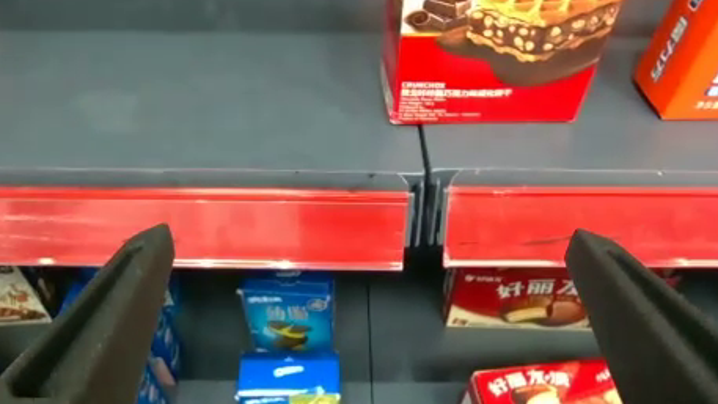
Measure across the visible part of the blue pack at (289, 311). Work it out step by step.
Actual size ≈ 9.3 cm
Edges: (245, 311), (332, 311)
Apparent size = 332 - 245 = 87 px
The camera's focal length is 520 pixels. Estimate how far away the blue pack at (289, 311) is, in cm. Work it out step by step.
Distance from the camera = focal length * actual size / apparent size = 520 * 9.3 / 87 = 55.6 cm
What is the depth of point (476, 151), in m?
0.243
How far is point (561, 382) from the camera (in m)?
0.477
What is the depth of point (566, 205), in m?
0.232
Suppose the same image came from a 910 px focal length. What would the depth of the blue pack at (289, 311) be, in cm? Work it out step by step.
Distance from the camera = focal length * actual size / apparent size = 910 * 9.3 / 87 = 97.3 cm
